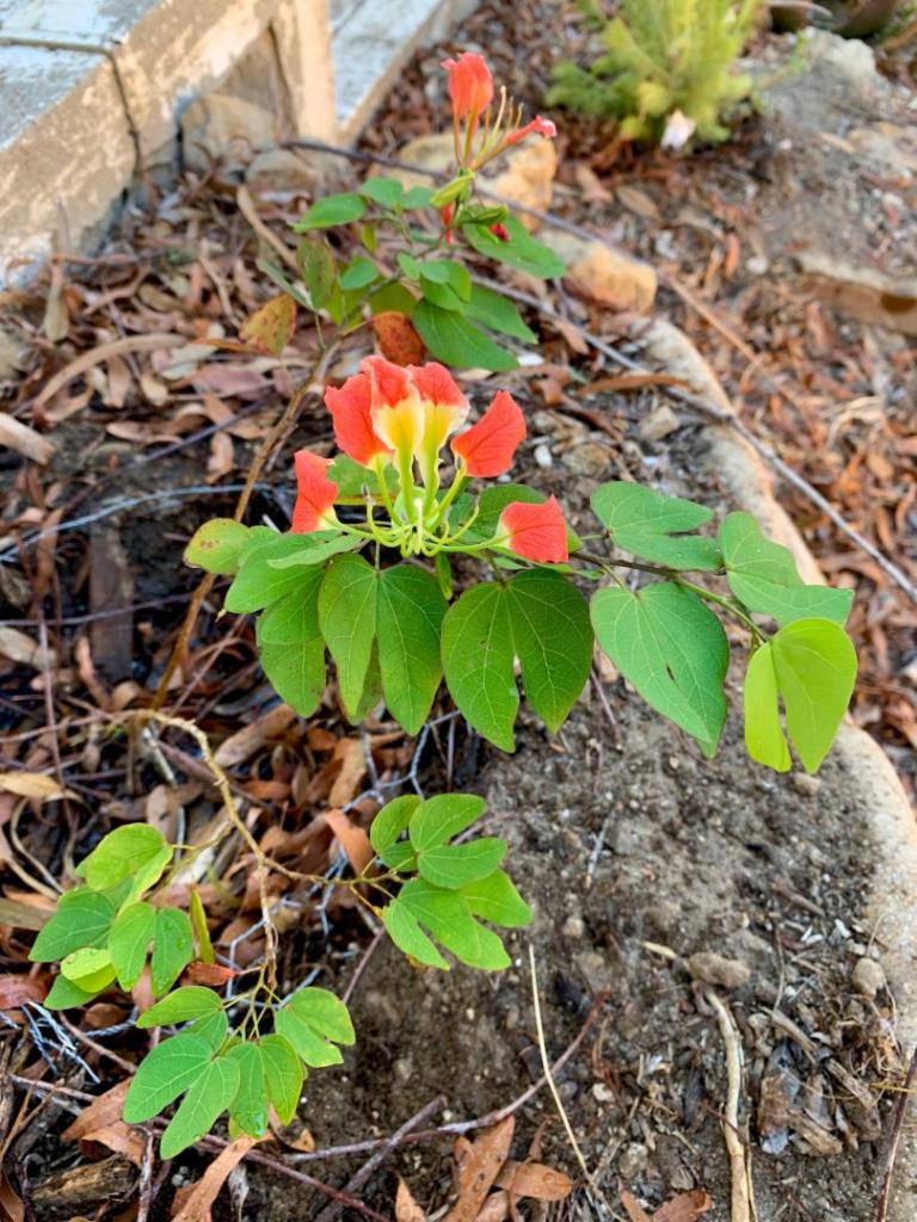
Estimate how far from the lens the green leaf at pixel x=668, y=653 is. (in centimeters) 58.0 centimeters
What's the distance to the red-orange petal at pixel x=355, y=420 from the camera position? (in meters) 0.549 meters
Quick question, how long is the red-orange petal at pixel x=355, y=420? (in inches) 1.3 inches
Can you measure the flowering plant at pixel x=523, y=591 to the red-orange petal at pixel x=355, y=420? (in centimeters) 11.2 centimeters
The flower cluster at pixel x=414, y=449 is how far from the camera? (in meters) 0.548 meters
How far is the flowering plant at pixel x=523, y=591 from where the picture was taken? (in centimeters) 61.1 centimeters
